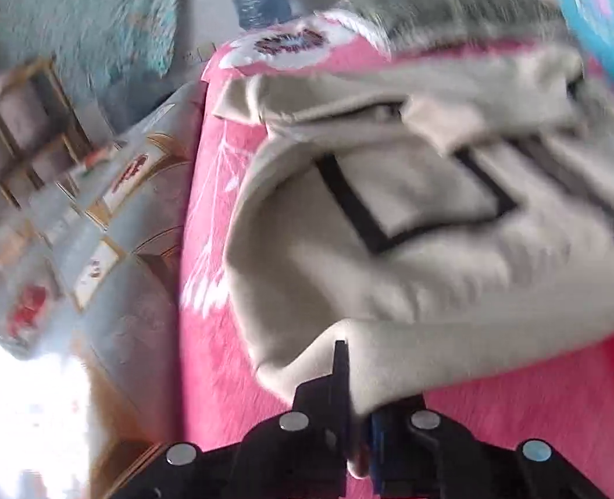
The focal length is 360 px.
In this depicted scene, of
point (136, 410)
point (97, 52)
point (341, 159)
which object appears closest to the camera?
point (136, 410)

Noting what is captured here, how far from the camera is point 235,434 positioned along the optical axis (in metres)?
0.15

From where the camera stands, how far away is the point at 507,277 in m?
0.17

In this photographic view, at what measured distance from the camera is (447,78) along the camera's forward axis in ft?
1.07

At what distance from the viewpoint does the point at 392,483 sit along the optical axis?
0.06 m

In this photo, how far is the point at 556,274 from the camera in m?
0.16

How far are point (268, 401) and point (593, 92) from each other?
0.46 m

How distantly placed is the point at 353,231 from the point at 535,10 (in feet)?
2.11

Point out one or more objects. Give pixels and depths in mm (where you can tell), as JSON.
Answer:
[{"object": "grey-green pillow", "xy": [467, 8], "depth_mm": 460}, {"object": "beige jacket", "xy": [467, 281], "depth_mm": 173}, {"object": "wooden stool", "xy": [37, 123]}, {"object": "pink fleece blanket", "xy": [603, 446]}]

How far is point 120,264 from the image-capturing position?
0.923 feet

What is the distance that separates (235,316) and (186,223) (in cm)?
14.1

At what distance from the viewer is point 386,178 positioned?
24.3 cm

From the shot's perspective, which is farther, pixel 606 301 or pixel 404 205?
pixel 404 205

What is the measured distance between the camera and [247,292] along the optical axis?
18.6cm

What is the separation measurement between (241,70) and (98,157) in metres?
0.28

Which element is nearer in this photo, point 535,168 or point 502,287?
point 502,287

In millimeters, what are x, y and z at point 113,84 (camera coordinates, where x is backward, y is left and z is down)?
(-1512, 1003, -835)

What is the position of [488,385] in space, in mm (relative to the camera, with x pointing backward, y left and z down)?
(-139, -81, 61)
